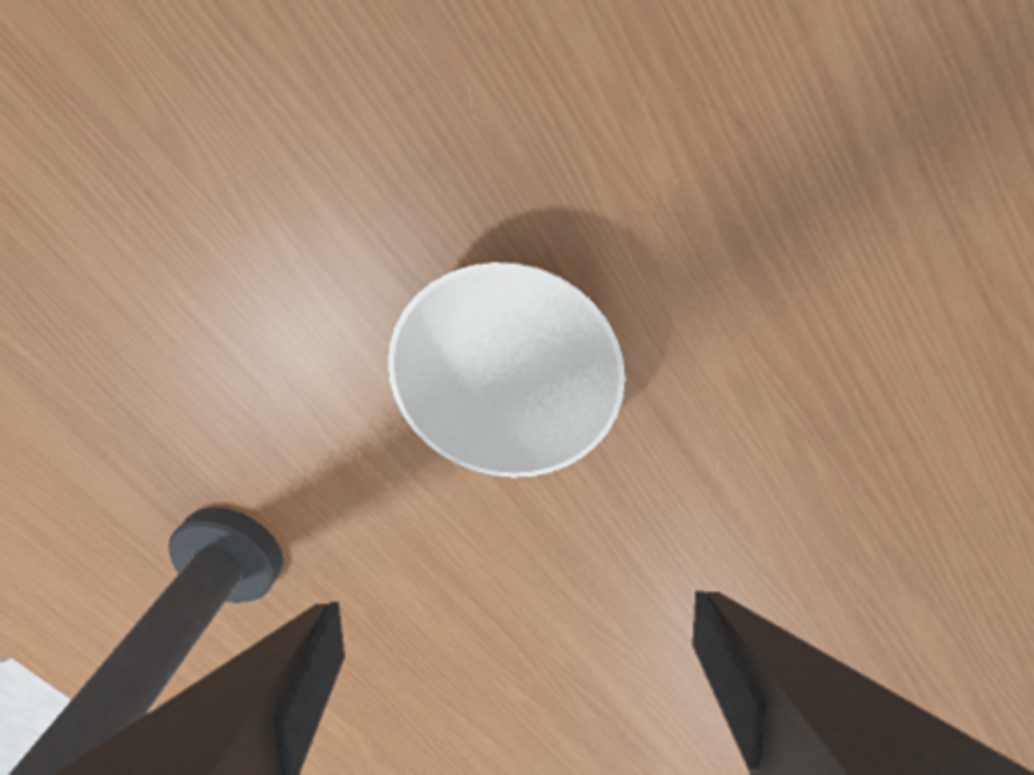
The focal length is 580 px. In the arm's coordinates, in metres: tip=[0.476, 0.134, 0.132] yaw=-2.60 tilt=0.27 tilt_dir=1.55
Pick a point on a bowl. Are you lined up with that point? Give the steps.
Bowl: pixel (505, 370)
Going straight down, the gripper lands at: (568, 292)
Gap right in the picture ≈ -0.041 m
Gap up in the picture ≈ -0.060 m
Picture right, in the arm's axes = (cos(yaw), sin(yaw)) = (cos(-2.60), sin(-2.60)) = (-0.857, -0.516)
Picture up, in the arm's axes = (-sin(yaw), cos(yaw)) = (0.516, -0.857)
Move = gap right × picture right + gap up × picture up = -0.041 × (-0.857, -0.516) + (-0.060) × (0.516, -0.857) = (0.004, 0.073) m
Goal = tip + move = (0.476, 0.134) + (0.004, 0.073) = (0.480, 0.207) m
Length of the move = √(0.004² + 0.073²) = 0.073 m
Lined up (within 0.02 m)? 0.073 ≥ 0.02, so no
